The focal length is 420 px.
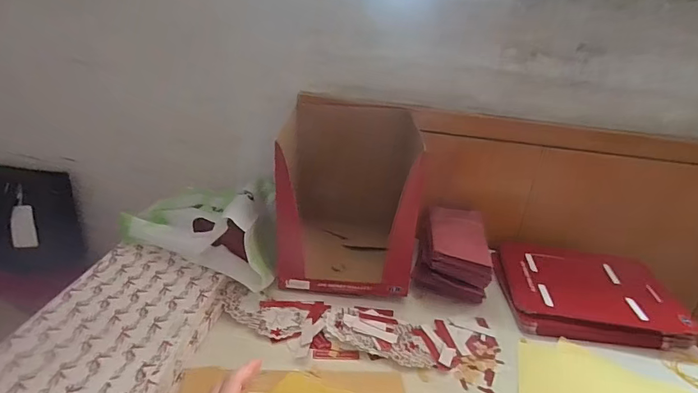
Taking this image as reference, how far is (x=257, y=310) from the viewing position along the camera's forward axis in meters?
0.59

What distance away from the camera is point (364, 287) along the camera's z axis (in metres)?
0.64

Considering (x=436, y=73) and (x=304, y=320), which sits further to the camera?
(x=436, y=73)

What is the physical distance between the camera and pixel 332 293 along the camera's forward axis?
25.43 inches

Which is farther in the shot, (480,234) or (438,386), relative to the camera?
(480,234)

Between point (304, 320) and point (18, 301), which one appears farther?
point (18, 301)

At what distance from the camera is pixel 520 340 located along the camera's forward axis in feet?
1.98

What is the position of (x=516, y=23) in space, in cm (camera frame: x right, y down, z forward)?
(31.2, -32.2, 78.1)

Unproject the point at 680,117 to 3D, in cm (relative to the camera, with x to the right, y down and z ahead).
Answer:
(64.1, -15.2, 81.0)

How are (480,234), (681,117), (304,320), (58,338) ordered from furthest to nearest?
1. (681,117)
2. (480,234)
3. (304,320)
4. (58,338)

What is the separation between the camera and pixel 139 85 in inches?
36.79

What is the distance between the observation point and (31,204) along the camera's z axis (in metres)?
0.84

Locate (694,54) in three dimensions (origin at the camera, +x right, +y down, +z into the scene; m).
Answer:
(0.610, -0.251, 0.741)

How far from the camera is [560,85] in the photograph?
0.81m

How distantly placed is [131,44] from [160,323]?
686 millimetres

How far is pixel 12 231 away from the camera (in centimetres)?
83.5

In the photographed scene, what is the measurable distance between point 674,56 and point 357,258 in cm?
67.3

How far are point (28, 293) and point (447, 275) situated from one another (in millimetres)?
816

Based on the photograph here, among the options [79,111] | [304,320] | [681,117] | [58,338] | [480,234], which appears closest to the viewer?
[58,338]

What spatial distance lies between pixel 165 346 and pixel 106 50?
0.70m

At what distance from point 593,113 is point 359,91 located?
468mm

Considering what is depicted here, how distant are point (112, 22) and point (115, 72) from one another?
102 mm

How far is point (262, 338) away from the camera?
21.76 inches
